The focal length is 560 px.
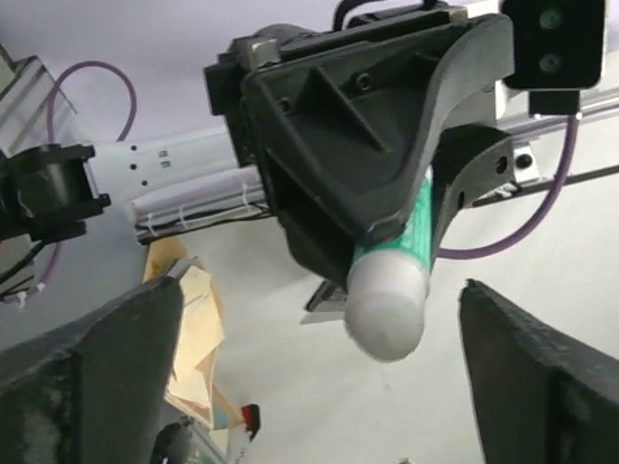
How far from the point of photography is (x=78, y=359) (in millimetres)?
94

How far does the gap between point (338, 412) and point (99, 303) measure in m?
1.236

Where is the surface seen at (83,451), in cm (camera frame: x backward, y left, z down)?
(-9.6, 3.7, 3.7)

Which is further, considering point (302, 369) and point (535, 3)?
point (302, 369)

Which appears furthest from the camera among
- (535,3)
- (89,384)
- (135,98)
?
(135,98)

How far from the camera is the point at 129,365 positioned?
0.115 m

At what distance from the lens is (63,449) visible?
0.089 metres

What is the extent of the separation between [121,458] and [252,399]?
65.03 inches

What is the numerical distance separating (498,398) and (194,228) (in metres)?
0.840

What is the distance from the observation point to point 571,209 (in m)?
1.225

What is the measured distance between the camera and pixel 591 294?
145.1cm

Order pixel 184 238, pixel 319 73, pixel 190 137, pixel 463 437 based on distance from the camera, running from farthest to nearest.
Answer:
pixel 463 437 > pixel 184 238 > pixel 190 137 > pixel 319 73

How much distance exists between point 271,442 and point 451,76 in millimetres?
1876

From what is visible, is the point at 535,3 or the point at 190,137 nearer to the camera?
the point at 535,3

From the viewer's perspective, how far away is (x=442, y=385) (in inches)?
69.65

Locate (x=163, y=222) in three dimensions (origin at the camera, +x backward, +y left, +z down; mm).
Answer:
(-919, 234, -15)

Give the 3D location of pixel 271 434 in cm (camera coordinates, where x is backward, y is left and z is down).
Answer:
(-185.6, 12.2, 66.2)

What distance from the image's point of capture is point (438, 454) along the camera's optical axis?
83.32 inches

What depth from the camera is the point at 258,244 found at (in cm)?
124.3

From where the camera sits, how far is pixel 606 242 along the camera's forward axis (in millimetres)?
1310

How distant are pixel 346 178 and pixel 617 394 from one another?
85 millimetres

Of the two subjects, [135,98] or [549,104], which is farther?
[135,98]

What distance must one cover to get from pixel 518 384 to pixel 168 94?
2.619ft
